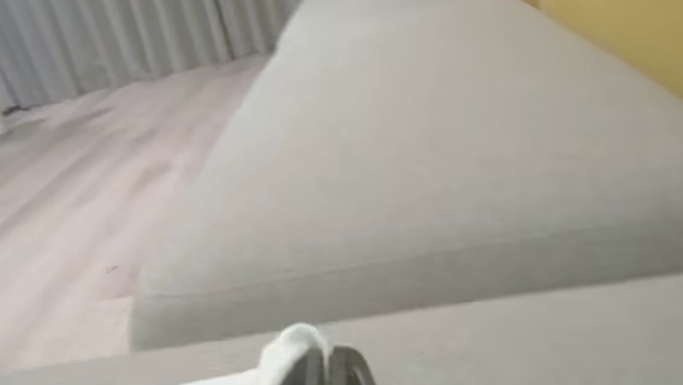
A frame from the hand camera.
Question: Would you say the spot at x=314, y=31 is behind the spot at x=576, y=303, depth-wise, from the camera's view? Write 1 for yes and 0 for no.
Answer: 1

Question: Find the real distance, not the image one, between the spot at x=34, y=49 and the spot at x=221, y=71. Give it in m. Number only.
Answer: 1.17

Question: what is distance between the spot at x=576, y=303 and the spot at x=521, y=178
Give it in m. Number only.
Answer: 0.19

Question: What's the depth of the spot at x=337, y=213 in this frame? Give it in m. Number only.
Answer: 0.51

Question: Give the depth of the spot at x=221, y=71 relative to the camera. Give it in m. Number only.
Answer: 3.32

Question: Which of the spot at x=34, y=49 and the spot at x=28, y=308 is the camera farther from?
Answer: spot at x=34, y=49

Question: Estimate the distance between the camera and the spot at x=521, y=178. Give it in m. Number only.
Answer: 0.49

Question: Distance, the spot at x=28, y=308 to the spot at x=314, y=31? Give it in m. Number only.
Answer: 0.86

